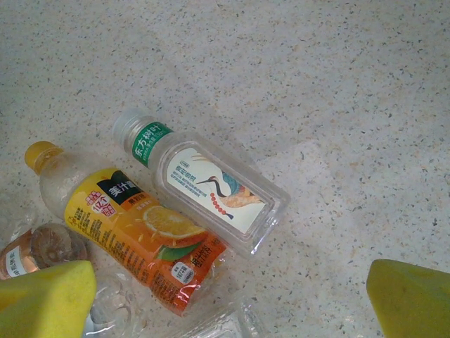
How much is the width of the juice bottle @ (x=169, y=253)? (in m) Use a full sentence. The juice bottle @ (x=169, y=253) measures 0.054 metres across.
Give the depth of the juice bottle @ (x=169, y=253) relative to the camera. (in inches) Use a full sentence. The camera is separated from the juice bottle @ (x=169, y=253) by 7.6 inches.
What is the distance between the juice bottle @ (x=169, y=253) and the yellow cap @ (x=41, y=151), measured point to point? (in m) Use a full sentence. A string stretched from the juice bottle @ (x=169, y=253) to the yellow cap @ (x=41, y=151) would measure 0.159 metres.
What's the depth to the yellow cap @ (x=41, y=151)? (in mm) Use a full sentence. The yellow cap @ (x=41, y=151) appears at a camera distance of 247 millimetres.
